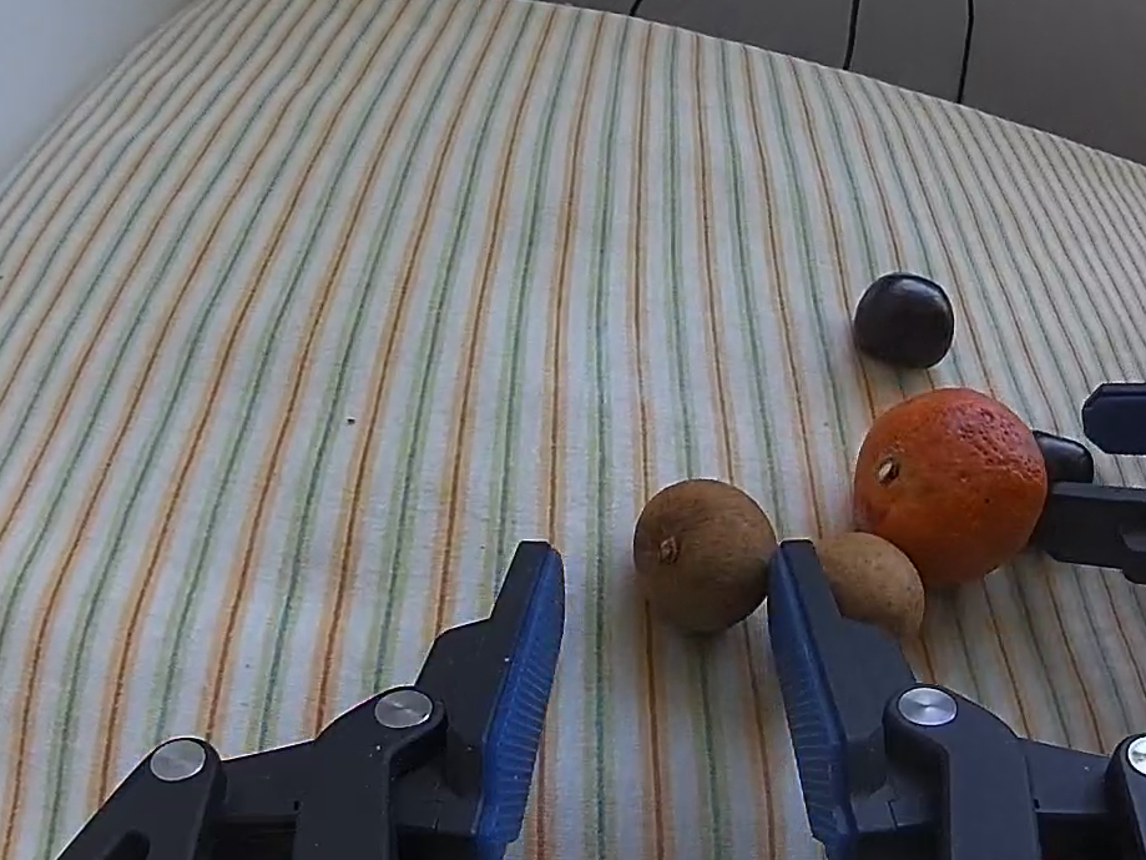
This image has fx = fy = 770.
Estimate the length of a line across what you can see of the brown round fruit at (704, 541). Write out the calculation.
True size ≈ 2.5 cm
Edge pixels: (684, 628), (719, 481)
Apparent size = sqrt((719 - 684)^2 + (628 - 481)^2) = 151 px
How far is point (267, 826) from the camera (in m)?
0.061
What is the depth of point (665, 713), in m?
0.117
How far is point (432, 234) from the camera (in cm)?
17.7
